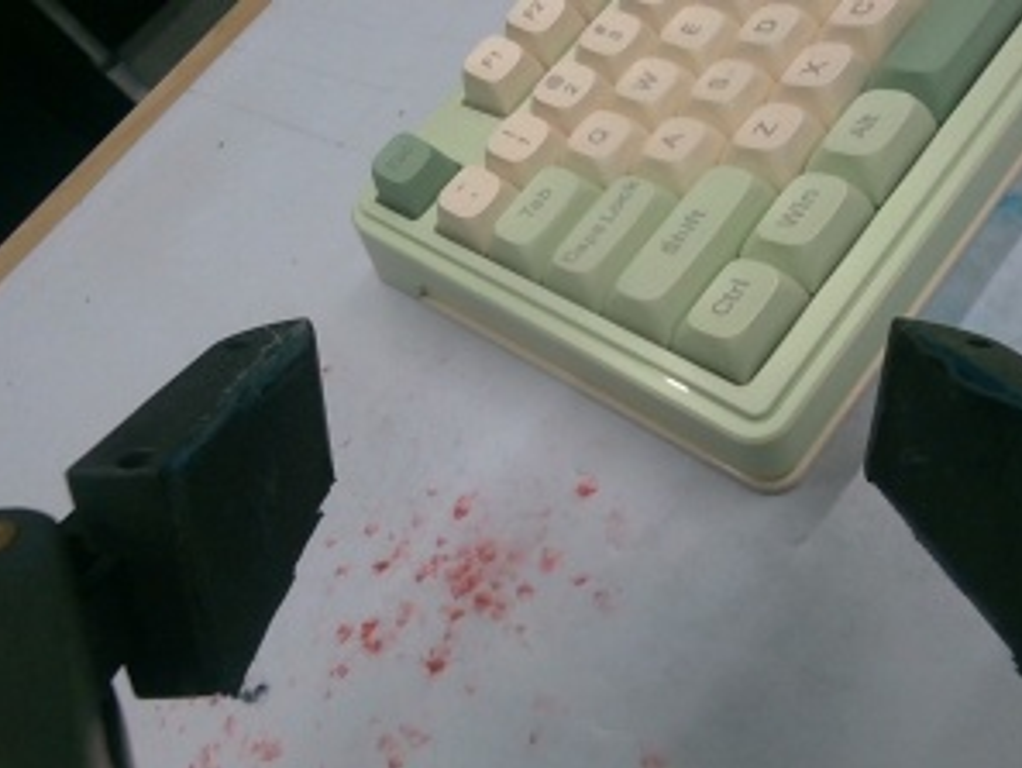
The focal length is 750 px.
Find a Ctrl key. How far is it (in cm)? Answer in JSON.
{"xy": [418, 167], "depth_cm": 19.3}
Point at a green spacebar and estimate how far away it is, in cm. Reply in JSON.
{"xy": [954, 39], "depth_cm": 15.2}
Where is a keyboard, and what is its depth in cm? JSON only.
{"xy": [700, 180], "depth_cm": 16.0}
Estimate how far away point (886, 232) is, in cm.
14.4
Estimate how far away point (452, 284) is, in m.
0.189
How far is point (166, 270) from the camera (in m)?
0.298
